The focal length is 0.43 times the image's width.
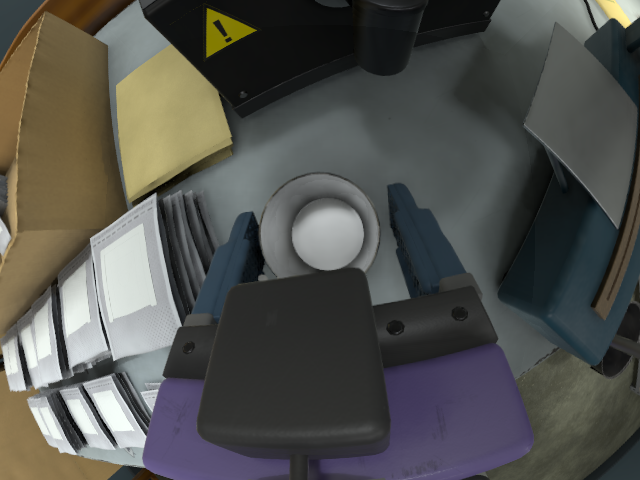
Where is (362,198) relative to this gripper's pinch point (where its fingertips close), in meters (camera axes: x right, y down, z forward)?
(0.021, -0.009, -0.015)

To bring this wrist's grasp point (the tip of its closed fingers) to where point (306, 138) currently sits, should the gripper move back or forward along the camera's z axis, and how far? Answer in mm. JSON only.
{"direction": "forward", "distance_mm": 32}

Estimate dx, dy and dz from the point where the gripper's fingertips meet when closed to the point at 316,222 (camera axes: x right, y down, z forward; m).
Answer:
(-0.004, 0.001, 0.031)

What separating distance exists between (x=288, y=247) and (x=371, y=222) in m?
0.061

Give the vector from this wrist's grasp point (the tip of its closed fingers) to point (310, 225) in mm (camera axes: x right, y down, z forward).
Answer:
(-8, 3, 32)

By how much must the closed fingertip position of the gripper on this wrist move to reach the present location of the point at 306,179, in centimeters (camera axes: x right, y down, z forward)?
(-0.9, -1.9, -1.6)

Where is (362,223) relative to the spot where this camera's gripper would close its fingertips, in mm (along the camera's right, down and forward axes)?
(27, 2, 27)

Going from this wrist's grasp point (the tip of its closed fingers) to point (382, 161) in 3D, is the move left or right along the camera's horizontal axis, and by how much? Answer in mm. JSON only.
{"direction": "right", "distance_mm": 42}

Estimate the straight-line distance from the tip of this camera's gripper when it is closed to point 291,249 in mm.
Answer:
42

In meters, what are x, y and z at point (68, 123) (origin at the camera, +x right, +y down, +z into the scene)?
(-0.214, -0.099, 0.147)

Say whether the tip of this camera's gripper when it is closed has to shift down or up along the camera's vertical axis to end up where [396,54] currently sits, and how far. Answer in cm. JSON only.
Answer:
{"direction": "up", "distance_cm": 6.9}

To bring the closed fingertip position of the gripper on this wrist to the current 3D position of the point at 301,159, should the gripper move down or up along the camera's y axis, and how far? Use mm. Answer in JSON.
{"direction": "up", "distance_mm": 45}

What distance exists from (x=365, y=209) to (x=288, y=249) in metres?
0.059

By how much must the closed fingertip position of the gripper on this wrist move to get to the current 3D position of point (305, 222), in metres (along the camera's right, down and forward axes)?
(-0.012, 0.001, 0.032)

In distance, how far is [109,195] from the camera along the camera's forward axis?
0.189 m

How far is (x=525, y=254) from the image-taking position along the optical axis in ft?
0.501

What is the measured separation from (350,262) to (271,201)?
74 millimetres

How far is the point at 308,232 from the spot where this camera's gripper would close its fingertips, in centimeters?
3.4

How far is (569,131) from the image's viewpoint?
100 millimetres

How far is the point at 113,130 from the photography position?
213 mm
